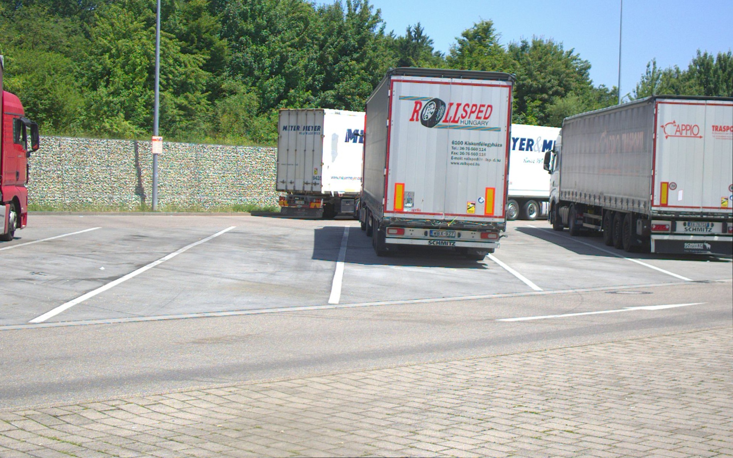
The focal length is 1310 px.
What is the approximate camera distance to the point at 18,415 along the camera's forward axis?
7871 millimetres

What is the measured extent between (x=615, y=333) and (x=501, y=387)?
5.32 m

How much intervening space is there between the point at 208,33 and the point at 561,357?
150 ft

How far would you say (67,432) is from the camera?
7.61 m

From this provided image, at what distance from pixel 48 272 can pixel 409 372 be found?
12881 millimetres

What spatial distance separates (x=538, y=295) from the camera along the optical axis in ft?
70.5

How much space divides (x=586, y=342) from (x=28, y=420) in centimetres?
747

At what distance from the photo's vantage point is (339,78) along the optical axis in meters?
60.1

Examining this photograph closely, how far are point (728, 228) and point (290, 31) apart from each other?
30.2m

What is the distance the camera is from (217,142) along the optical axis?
2002 inches

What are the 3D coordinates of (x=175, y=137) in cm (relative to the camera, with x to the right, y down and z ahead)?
(-693, -315, 4801)

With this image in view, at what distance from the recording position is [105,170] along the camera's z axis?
47.0 meters

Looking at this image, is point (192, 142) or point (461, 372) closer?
point (461, 372)

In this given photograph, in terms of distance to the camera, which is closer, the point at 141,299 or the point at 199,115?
the point at 141,299

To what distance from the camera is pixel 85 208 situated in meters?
46.1

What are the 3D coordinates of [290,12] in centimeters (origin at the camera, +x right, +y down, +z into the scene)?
(-324, -930, 5764)

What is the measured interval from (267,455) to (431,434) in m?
1.18

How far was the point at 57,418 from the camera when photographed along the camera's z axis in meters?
7.88

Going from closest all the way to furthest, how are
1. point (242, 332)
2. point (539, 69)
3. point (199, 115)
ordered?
point (242, 332) → point (199, 115) → point (539, 69)

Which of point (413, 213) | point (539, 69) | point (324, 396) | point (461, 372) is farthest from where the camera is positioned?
point (539, 69)

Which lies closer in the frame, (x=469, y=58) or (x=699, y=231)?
(x=699, y=231)

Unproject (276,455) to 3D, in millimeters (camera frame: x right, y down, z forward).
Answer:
(-475, 1250, 7123)

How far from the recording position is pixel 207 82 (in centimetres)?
5305
